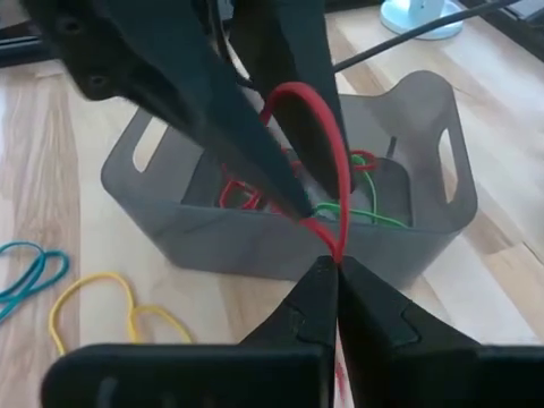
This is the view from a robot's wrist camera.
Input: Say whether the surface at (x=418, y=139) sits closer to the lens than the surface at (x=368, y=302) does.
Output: Nope
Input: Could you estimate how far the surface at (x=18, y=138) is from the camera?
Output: It's 348 mm away.
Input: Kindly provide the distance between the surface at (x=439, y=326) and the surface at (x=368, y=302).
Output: Straight line: 15 mm.
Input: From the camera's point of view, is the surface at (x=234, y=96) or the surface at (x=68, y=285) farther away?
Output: It's the surface at (x=68, y=285).
